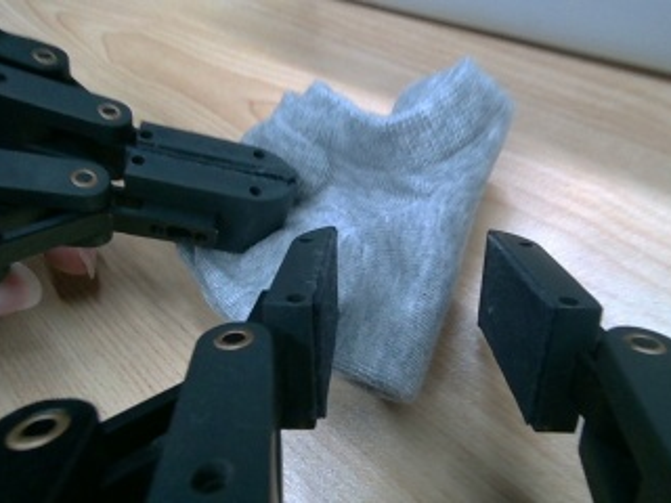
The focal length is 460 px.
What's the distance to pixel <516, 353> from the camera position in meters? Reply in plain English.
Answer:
Roughly 0.08 m from the viewpoint.
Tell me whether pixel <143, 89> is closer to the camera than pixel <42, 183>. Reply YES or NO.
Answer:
NO
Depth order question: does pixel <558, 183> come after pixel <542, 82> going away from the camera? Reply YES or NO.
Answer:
NO
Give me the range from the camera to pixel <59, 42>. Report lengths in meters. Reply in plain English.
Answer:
Looks like 0.26 m.
